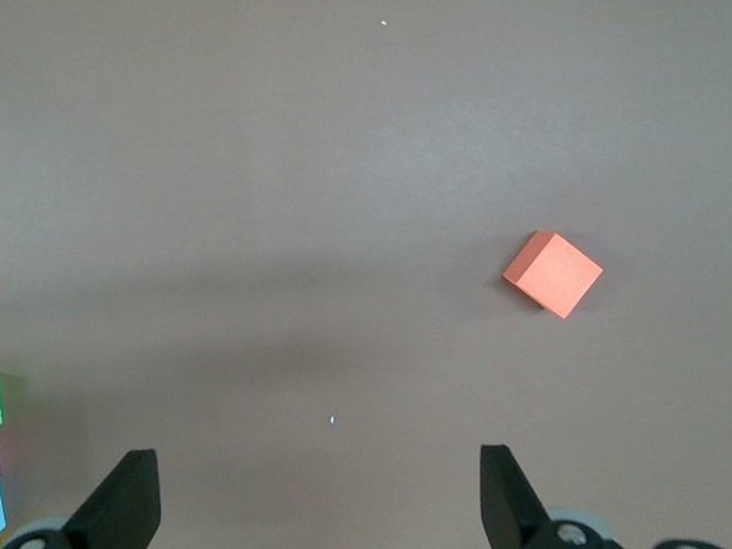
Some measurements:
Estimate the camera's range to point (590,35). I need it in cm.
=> 55.9
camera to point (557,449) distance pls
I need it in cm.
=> 61.4
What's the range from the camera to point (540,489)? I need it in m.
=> 0.620
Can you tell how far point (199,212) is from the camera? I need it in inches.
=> 23.1
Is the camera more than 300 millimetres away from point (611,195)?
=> Yep
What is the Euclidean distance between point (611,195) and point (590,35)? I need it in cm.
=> 16.7
